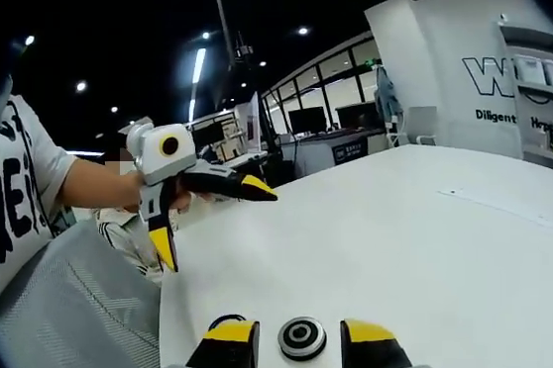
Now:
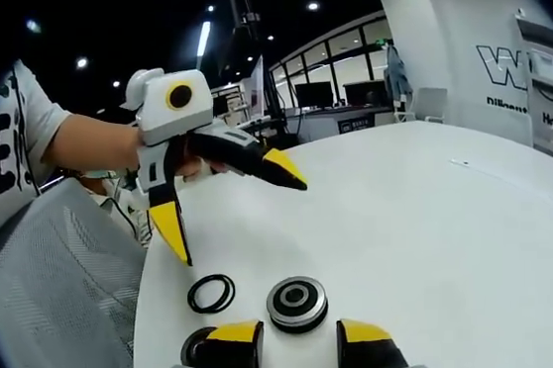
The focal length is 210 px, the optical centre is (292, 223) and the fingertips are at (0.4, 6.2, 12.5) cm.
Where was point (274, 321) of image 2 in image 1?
[283, 351]
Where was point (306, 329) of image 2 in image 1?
[309, 357]
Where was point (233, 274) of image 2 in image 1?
[242, 311]
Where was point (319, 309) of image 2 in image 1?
[320, 341]
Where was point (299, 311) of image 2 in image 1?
[304, 344]
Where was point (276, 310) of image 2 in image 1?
[286, 343]
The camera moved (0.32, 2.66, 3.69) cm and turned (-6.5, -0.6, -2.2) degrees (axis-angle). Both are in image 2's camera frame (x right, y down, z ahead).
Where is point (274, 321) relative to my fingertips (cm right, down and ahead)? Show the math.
Same point in image 1: (283, 351)
Lens distortion: too large to triangulate
Estimated depth ≈ 14.0 cm
Right of the camera ≈ -1.3 cm
Down from the camera ≈ 7.1 cm
Offset = (right, down, depth) - fingertips = (-1.3, 7.1, 14.0) - (0.4, 6.2, 12.5) = (-1.7, 0.9, 1.5) cm
Between the fingers? maybe
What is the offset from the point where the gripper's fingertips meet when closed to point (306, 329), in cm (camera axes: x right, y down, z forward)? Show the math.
Same point in image 1: (309, 357)
Lens distortion: too large to triangulate
Estimated depth ≈ 13.1 cm
Right of the camera ≈ 1.0 cm
Down from the camera ≈ 7.3 cm
Offset = (right, down, depth) - fingertips = (1.0, 7.3, 13.1) - (0.4, 6.2, 12.5) = (0.6, 1.1, 0.6) cm
Between the fingers? maybe
